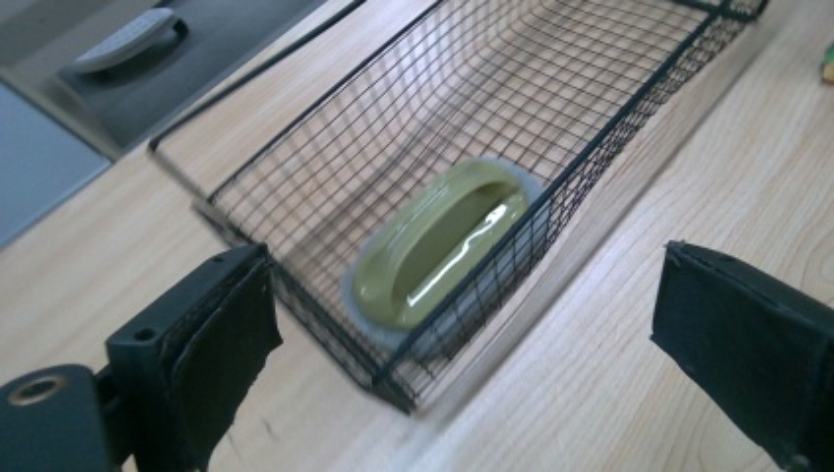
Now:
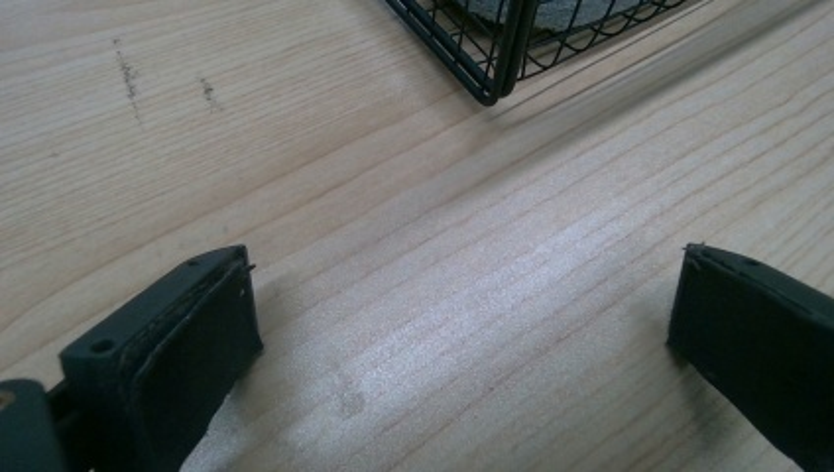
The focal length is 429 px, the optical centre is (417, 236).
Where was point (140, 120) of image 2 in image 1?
[242, 455]
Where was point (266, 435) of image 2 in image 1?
out of view
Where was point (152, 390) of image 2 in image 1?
on the gripper
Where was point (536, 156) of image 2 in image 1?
[443, 426]
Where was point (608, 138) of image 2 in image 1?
[479, 403]
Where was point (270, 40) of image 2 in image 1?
[292, 379]
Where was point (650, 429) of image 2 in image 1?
out of view
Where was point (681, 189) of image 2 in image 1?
[520, 429]
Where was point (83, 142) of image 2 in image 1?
out of view
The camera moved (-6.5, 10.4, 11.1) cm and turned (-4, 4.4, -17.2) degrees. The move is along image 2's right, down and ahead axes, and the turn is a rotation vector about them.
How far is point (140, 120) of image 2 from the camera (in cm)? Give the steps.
Match in image 1: (242, 455)
Lens distortion: small
With the camera's turn undone = (242, 455) rotated by (4, -4.4, 17.2) degrees = (154, 361)
Disparity in y = 361 - 120 = 241 px
Pixels from centre = 361 - 236 = 125 px
Depth = (focal length * move down - pixels from centre * move ahead) / disparity = (429 * 10.4 - 125 * 11.1) / 241 = (4461.6 - 1387.5) / 241 = 3074.1 / 241 = 12.8 cm
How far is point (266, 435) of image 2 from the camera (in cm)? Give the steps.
Match in image 1: out of view, so can't triangulate
Estimated depth: about 8.8 cm
